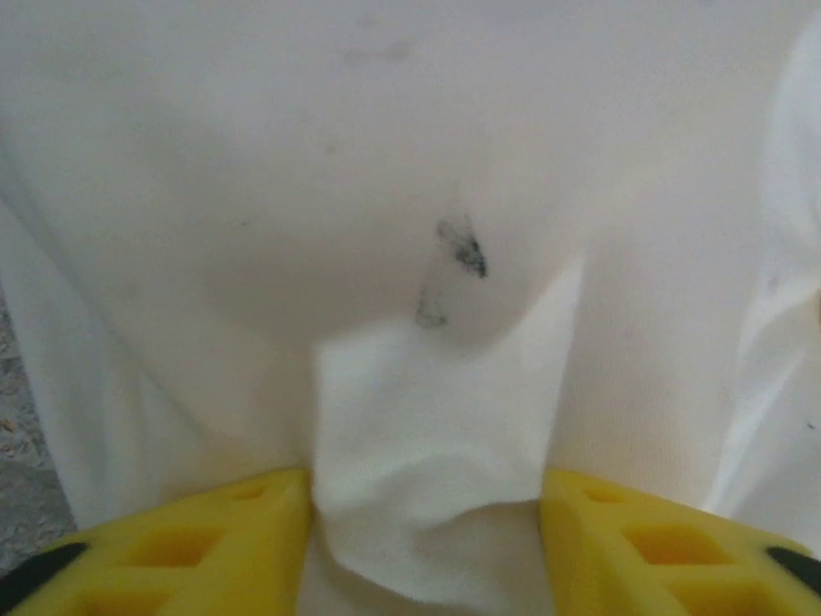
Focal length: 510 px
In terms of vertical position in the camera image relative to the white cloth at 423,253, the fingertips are further down.
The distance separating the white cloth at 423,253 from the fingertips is 46 millimeters.
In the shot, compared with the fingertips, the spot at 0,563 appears lower.
